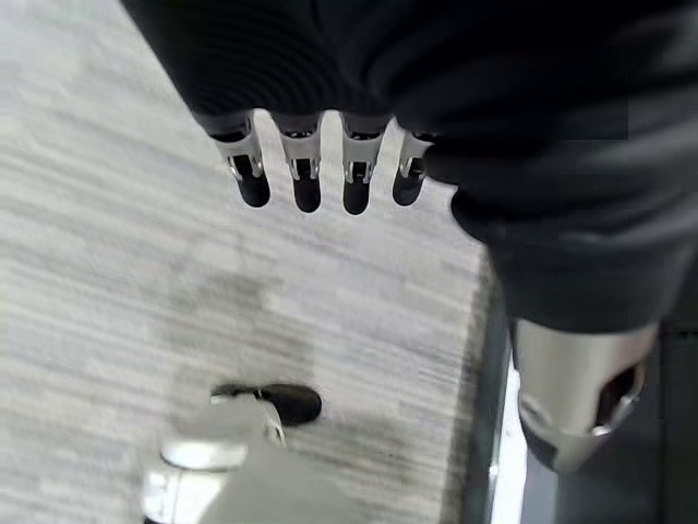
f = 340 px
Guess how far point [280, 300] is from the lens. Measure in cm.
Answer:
It's 62.3cm away.
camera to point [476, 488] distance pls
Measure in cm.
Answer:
About 58.0cm.
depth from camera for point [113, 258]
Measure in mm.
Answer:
It's about 566mm away.
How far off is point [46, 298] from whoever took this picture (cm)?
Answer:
Around 52.9cm.
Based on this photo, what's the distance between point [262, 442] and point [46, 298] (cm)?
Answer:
About 48.6cm.
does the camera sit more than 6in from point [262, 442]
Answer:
yep
